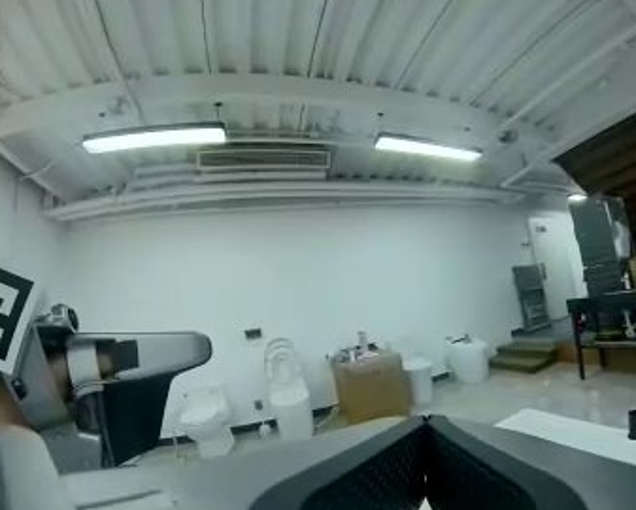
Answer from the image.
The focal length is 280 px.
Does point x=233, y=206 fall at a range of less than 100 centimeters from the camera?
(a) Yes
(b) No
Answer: (b)
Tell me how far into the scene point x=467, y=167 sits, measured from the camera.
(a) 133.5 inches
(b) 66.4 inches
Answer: (a)
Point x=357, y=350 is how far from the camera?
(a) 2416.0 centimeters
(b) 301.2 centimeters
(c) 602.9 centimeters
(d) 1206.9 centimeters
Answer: (b)
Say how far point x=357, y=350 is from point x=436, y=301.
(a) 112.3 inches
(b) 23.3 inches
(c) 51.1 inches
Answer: (c)
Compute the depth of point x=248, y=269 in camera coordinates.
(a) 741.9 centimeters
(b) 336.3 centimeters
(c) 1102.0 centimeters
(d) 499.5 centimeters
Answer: (b)
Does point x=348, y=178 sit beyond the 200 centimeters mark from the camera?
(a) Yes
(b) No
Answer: (a)
